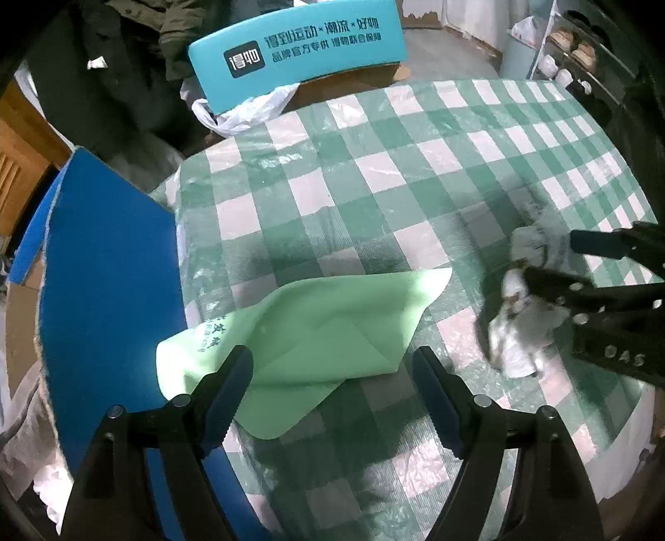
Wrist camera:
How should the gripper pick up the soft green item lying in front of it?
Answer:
Pinch a raised fold or edge gently.
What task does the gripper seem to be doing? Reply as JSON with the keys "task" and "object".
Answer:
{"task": "picking up or arranging a piece of fabric", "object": "light green cloth"}
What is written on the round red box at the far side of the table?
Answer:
That box is rectangular and teal, with Chinese writing.
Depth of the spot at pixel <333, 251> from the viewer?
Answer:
~17.0 centimetres
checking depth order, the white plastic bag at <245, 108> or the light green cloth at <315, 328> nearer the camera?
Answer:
the light green cloth
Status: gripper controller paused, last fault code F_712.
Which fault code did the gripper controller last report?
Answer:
F_712
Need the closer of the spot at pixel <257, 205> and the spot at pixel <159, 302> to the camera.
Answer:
the spot at pixel <159, 302>
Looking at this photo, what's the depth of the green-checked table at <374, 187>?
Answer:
~18.2 centimetres
